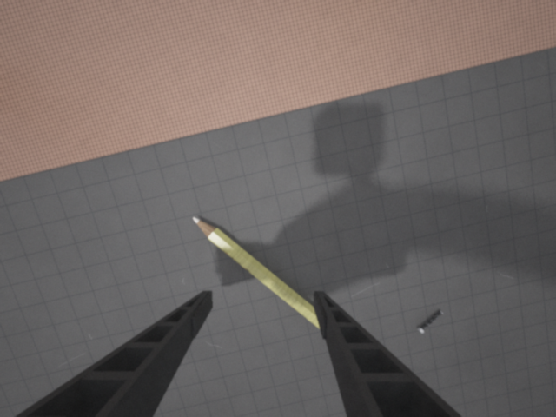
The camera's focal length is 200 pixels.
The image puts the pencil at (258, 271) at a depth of 14 cm.
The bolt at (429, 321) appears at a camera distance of 15 cm.
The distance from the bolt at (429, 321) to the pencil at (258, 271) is 14 cm.
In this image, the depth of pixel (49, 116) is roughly 75 cm.
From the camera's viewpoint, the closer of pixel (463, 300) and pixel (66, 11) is pixel (463, 300).
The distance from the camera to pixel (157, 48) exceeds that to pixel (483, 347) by 58 cm.
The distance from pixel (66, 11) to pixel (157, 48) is 34 cm.
